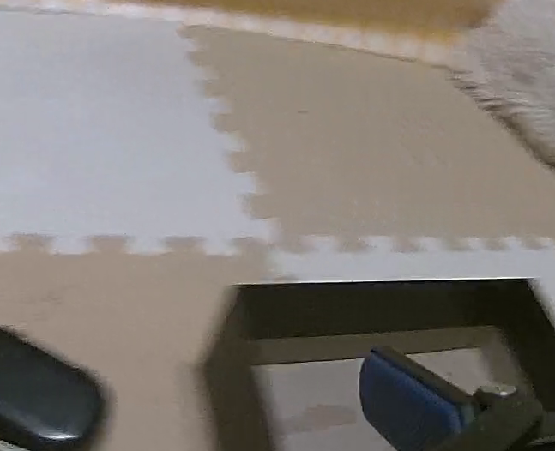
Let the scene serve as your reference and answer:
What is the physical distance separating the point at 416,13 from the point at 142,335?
0.505 metres

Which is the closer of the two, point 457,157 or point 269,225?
point 269,225

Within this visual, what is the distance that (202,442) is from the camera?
30.5cm

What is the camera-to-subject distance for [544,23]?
0.627 metres

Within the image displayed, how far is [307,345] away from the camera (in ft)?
1.144

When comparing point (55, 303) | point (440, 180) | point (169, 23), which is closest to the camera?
point (55, 303)

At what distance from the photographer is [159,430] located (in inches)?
11.91

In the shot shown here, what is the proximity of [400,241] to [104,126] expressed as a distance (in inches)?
9.26

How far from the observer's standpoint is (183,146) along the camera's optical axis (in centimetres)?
47.0

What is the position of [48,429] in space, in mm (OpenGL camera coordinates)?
(-95, -89, -253)

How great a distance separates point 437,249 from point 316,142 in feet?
0.443

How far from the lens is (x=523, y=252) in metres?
0.519

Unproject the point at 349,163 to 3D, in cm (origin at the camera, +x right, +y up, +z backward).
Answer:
(6.0, 5.0, -52.3)

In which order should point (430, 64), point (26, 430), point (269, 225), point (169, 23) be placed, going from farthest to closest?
point (430, 64) > point (169, 23) > point (269, 225) > point (26, 430)

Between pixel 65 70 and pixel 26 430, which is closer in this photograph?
pixel 26 430

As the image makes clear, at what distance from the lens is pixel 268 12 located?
0.634m

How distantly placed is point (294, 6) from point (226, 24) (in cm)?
7.4

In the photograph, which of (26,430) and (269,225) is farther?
(269,225)

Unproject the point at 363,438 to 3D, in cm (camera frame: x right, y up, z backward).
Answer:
(5.0, -11.5, -33.6)

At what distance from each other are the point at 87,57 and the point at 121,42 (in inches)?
1.85

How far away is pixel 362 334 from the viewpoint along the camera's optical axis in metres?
0.358

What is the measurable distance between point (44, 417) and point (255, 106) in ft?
1.141

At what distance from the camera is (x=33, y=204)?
0.377 meters
